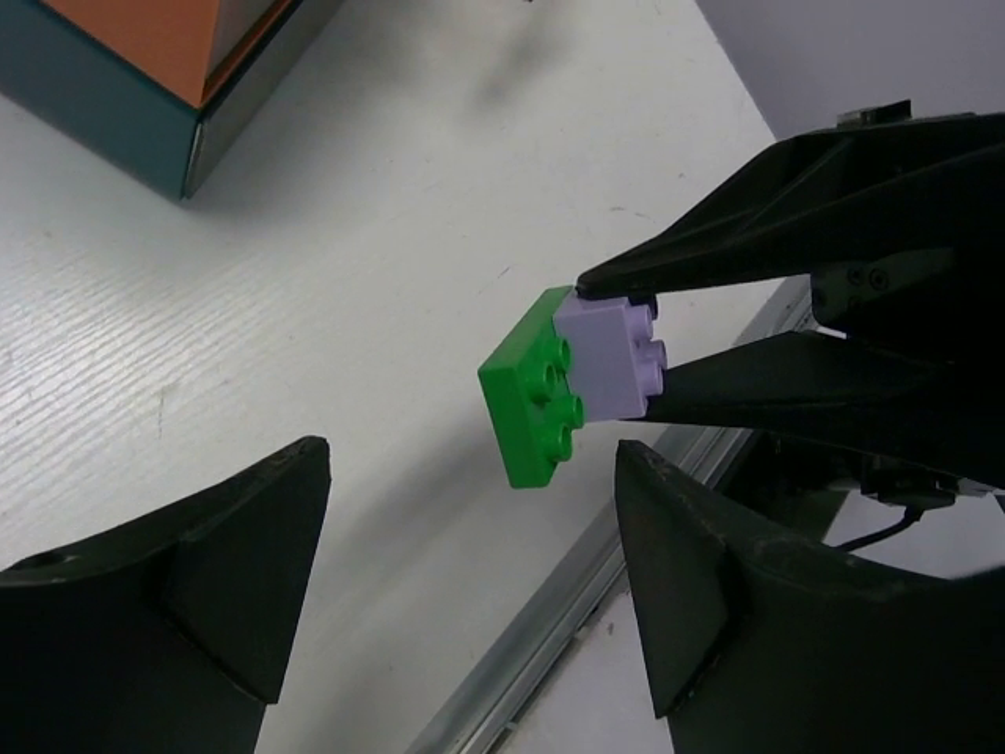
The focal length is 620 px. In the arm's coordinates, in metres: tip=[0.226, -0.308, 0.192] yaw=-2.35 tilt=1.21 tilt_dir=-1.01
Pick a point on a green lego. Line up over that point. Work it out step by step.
Green lego: at (536, 412)
Going straight down, the gripper lands at: (288, 498)
Gap right in the picture ≈ 0.011 m
Gap up in the picture ≈ 0.009 m
Picture right, in the arm's axes = (cos(yaw), sin(yaw)) = (cos(-2.35), sin(-2.35)) = (-0.703, -0.711)
Picture up, in the arm's axes = (-sin(yaw), cos(yaw)) = (0.711, -0.703)
Move = gap right * picture right + gap up * picture up = 0.011 * (-0.703, -0.711) + 0.009 * (0.711, -0.703) = (-0.001, -0.014) m
Target = tip + move = (0.226, -0.308) + (-0.001, -0.014) = (0.225, -0.322) m
Distance to move = sqrt((-0.001)^2 + (-0.014)^2) = 0.014 m
Already lined up (within 0.02 m)? 0.014 < 0.02, so yes
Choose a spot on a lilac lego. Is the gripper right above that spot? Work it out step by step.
Lilac lego: at (619, 362)
Going straight down, the gripper lands at: (288, 498)
Gap right in the picture ≈ 0.036 m
Gap up in the picture ≈ 0.025 m
Picture right, in the arm's axes = (cos(yaw), sin(yaw)) = (cos(-2.35), sin(-2.35)) = (-0.703, -0.711)
Picture up, in the arm's axes = (-sin(yaw), cos(yaw)) = (0.711, -0.703)
Move = gap right * picture right + gap up * picture up = 0.036 * (-0.703, -0.711) + 0.025 * (0.711, -0.703) = (-0.008, -0.043) m
Target = tip + move = (0.226, -0.308) + (-0.008, -0.043) = (0.218, -0.351) m
Distance to move = sqrt((-0.008)^2 + (-0.043)^2) = 0.044 m
Lined up (within 0.02 m)? 0.044 >= 0.02, so no
